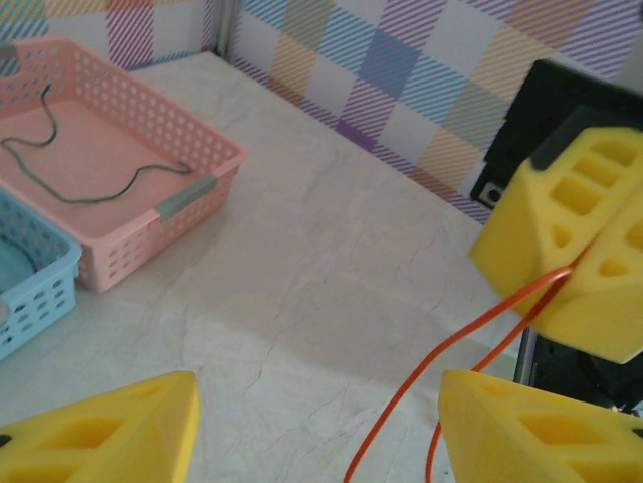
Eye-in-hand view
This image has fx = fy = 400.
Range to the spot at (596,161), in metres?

It's about 0.105 metres away.

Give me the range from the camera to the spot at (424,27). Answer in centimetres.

I'd say 62.1 centimetres.

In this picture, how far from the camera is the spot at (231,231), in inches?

Maybe 18.6 inches.

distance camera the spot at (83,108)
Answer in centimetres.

Its depth is about 52.5 centimetres.

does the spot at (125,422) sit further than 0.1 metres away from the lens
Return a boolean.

false

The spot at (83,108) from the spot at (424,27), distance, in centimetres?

Estimated: 51.9 centimetres.

